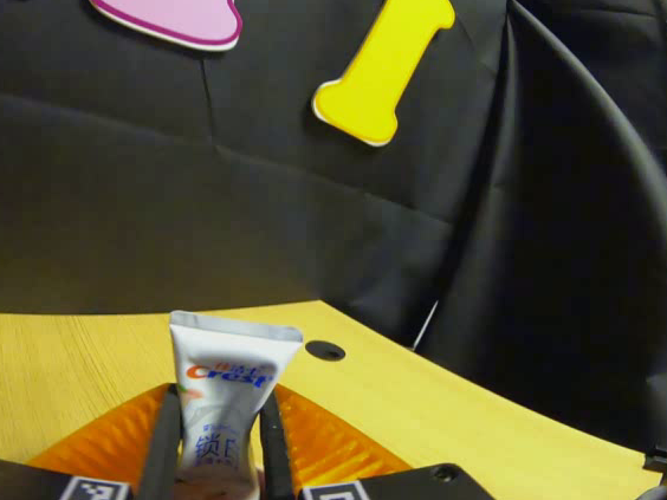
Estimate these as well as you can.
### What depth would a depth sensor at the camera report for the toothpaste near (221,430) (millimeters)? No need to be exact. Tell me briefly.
That's 118 millimeters.

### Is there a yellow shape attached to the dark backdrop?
Yes, a yellow shape is attached to the dark backdrop.

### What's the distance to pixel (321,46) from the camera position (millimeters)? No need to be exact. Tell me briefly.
368 millimeters or so.

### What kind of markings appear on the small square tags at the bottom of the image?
The tags bear black-and-white, blocky patterns resembling fiducial markers.

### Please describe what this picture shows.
A gripper with orange fingers holds an upright tube above a light wooden surface, with dark sheeting and colourful cut-out shapes in the background.

